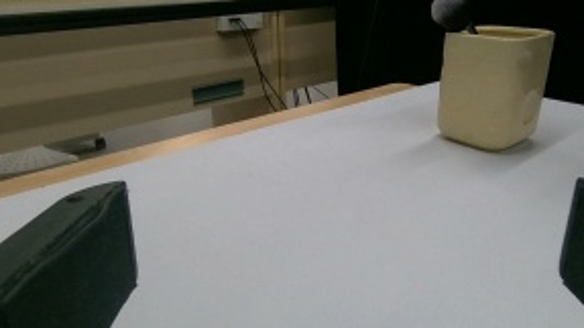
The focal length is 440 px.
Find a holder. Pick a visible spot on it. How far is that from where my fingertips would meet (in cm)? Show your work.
Where the fingertips would meet: pixel (337, 198), depth ≈ 11.4 cm
Holder: pixel (491, 86), depth ≈ 40.4 cm
Forward = object depth − fingertip depth = 40.4 − 11.4 = 29.0 cm
Right of the fingertips ≈ 16.6 cm
Down from the fingertips ≈ -8.4 cm
Total distance = √(forward² + right² + down²) = √(29.0² + 16.6² + (-8.4)²) = 34.5 cm
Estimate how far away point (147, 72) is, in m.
1.422
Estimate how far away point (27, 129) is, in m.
1.267
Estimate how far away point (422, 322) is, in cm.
22.6
